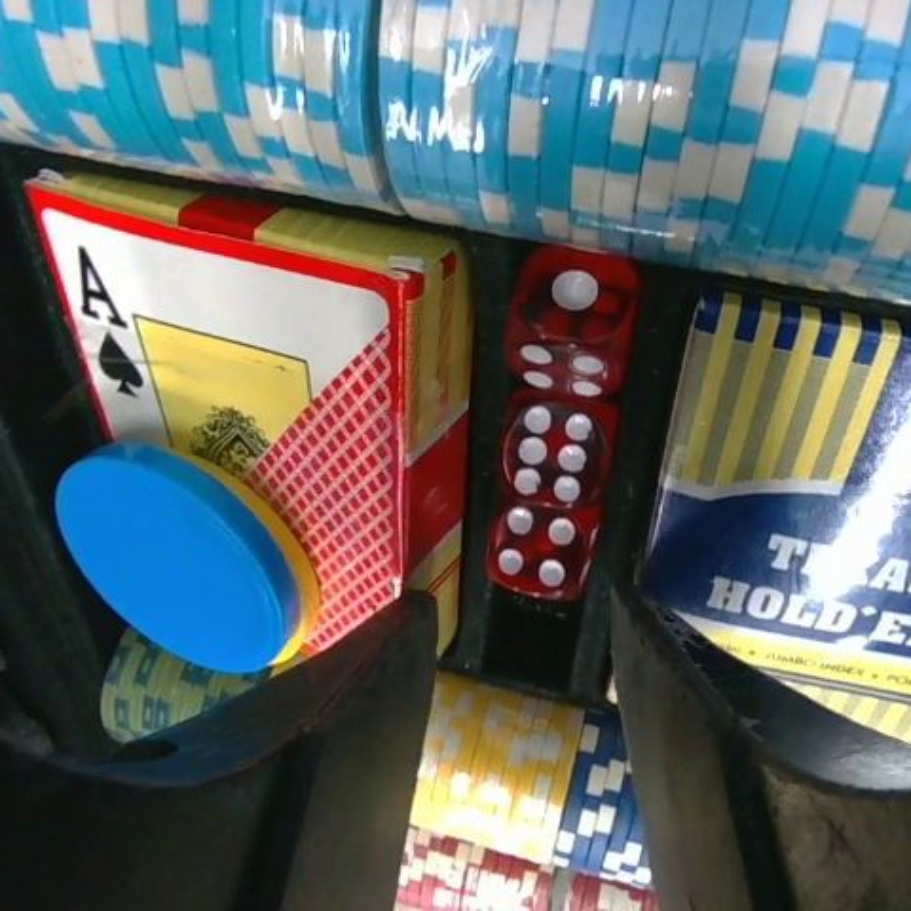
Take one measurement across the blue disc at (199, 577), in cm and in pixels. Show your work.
True size: about 4.7 cm
Opposite edges: (82, 460), (276, 654)
Size in pixels = sqrt((276 - 82)^2 + (654 - 460)^2) = 274 px
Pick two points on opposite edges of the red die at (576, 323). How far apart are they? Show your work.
True size: about 1.7 cm
Opposite edges: (510, 311), (628, 333)
Size in pixels = sqrt((628 - 510)^2 + (333 - 311)^2) = 120 px
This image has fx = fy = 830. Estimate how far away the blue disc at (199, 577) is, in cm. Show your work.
Depth = focal length * true size / size in pixels = 830 * 4.7 / 274 = 14.2 cm
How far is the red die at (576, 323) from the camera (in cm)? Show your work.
Depth = focal length * true size / size in pixels = 830 * 1.7 / 120 = 11.8 cm
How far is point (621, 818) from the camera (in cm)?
16.3
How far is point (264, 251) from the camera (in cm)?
11.1
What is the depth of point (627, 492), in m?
0.135
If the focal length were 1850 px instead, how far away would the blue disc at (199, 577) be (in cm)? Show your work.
Depth = focal length * true size / size in pixels = 1850 * 4.7 / 274 = 31.7 cm
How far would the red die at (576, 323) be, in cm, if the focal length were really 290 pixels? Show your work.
Depth = focal length * true size / size in pixels = 290 * 1.7 / 120 = 4.1 cm
